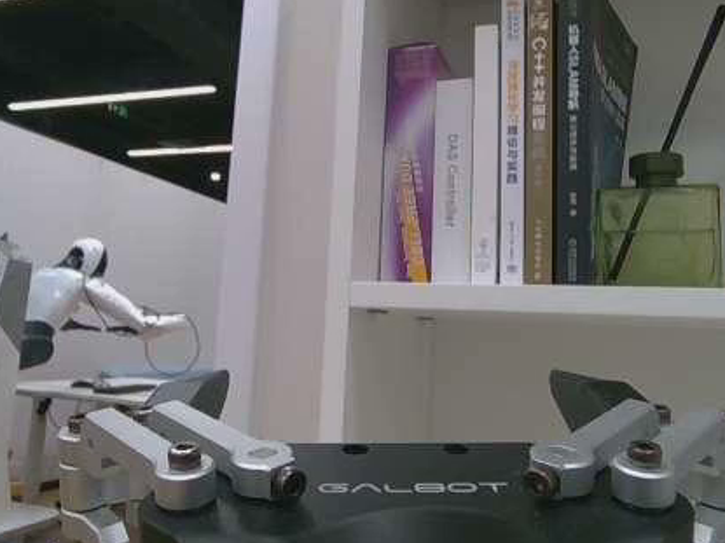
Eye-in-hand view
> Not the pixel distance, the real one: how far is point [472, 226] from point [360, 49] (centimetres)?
15.7
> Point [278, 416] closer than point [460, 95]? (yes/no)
no
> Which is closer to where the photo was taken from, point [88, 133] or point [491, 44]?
point [491, 44]
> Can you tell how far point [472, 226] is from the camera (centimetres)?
51.6
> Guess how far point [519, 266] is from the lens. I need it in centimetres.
50.1
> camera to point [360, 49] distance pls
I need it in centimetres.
50.5
